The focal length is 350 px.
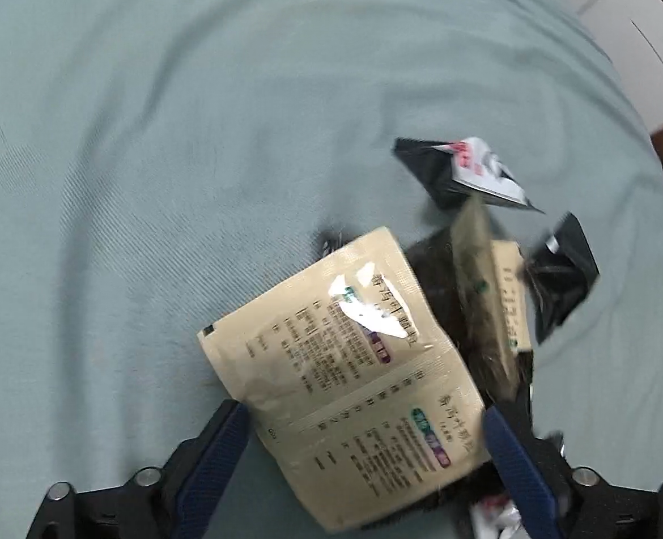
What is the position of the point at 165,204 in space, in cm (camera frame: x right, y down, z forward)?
(-6.7, -2.7, 12.8)

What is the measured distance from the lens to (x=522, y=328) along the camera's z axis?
6.27 inches

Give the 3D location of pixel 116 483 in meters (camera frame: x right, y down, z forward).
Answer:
(-0.085, 0.076, 0.095)

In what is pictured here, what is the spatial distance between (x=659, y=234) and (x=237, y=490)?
44.0cm

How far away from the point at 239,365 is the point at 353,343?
40mm

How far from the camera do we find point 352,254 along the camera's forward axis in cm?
11.6

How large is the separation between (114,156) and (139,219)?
0.035 metres

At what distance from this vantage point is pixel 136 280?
118mm

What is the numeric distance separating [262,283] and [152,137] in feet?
0.275

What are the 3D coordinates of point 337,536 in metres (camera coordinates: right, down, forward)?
(0.000, 0.109, 0.114)

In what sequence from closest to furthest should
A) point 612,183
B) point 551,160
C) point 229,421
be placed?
point 229,421, point 551,160, point 612,183

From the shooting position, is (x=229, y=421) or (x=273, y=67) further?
(x=273, y=67)

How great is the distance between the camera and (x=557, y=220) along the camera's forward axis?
0.194 meters

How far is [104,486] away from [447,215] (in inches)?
7.67

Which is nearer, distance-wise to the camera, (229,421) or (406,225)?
(229,421)

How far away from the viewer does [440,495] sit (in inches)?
4.57

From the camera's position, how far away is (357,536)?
11.6 centimetres

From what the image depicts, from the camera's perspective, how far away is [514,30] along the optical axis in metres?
0.255

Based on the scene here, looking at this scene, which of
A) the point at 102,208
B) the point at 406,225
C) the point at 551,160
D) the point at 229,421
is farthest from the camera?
the point at 551,160

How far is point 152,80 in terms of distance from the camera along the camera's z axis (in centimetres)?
13.9

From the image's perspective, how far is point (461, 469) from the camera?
0.101 metres

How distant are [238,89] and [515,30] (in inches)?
11.41

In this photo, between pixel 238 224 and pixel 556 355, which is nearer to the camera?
pixel 238 224
